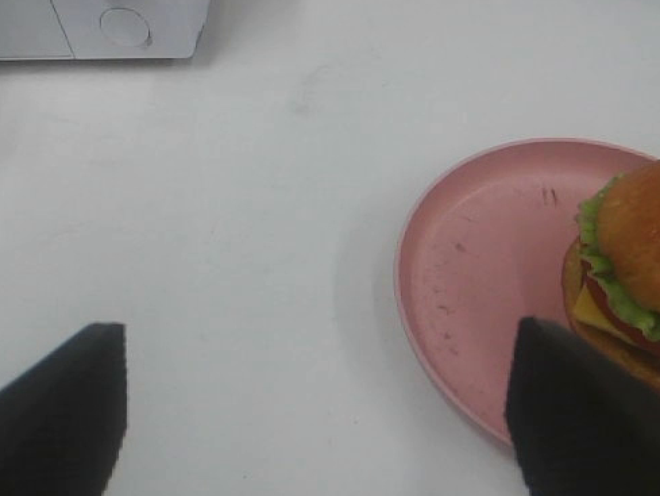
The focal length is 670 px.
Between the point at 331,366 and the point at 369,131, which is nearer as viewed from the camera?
the point at 331,366

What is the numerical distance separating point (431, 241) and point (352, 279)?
0.053m

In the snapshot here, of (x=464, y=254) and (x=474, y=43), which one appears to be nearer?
(x=464, y=254)

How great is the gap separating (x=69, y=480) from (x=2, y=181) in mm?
418

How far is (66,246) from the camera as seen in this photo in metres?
0.429

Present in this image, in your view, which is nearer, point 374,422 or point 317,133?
point 374,422

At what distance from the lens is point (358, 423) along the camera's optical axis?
0.361 m

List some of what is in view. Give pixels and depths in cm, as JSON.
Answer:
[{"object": "pink plate", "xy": [481, 261], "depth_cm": 40.6}]

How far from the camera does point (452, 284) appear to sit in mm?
397

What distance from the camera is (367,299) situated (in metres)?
0.402

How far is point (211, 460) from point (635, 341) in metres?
0.215

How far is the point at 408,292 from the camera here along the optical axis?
1.263 ft

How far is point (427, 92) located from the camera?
50.1cm

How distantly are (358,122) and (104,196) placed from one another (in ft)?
0.607

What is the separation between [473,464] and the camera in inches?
13.73

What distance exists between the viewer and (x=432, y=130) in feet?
1.569

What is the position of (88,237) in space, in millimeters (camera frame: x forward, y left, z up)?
(433, 155, 7)

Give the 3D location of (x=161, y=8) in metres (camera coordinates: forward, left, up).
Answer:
(0.468, 0.120, 0.170)
